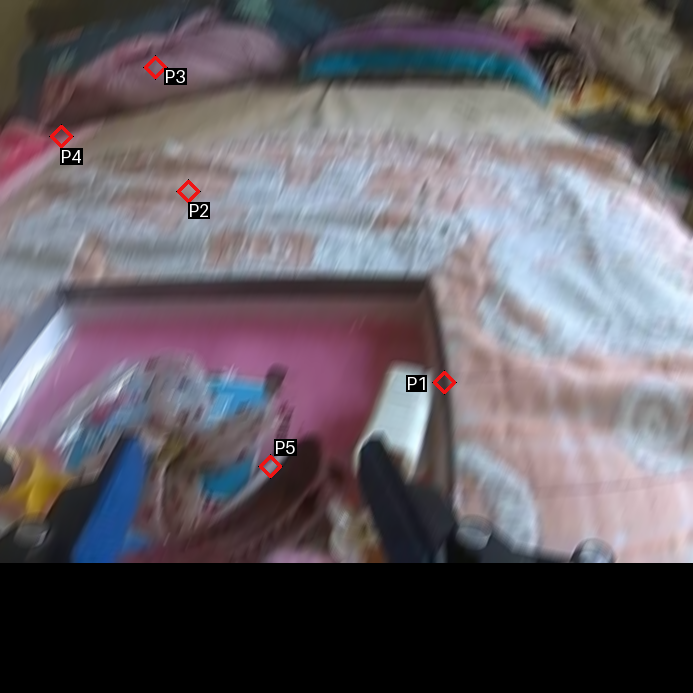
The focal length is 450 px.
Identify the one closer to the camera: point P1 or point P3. point P1
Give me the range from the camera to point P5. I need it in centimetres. about 19.2 cm
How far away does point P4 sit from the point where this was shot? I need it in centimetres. about 99.0 cm
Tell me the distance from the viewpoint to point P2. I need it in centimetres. about 52.7 cm
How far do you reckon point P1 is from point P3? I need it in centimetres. about 122.5 cm
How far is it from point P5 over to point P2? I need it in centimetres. about 42.4 cm
